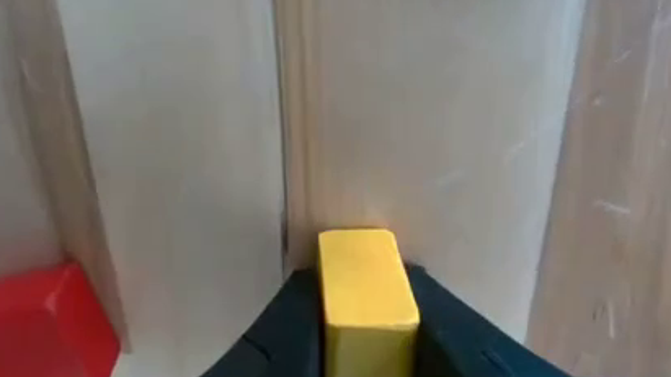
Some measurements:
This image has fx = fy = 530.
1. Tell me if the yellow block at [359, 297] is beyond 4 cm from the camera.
yes
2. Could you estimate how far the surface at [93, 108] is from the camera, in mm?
Roughly 86 mm from the viewpoint.
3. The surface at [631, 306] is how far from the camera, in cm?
That's 11.0 cm.
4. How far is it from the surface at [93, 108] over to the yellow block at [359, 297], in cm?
About 5.3 cm apart.
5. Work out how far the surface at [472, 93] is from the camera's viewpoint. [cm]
Depth: 8.9 cm.
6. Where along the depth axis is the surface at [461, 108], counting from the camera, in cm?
9.0 cm.
